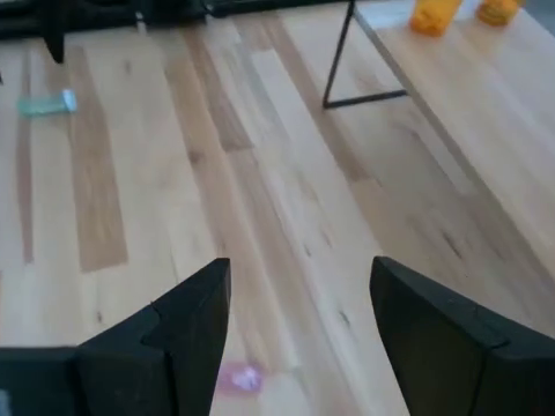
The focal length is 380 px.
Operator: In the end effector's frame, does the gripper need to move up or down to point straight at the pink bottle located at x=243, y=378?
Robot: Down.
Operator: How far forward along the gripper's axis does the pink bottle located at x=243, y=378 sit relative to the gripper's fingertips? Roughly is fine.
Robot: 0.16 metres.
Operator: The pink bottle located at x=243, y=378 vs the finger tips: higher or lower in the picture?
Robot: Lower.
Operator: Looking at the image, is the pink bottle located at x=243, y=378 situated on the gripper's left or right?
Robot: Left.
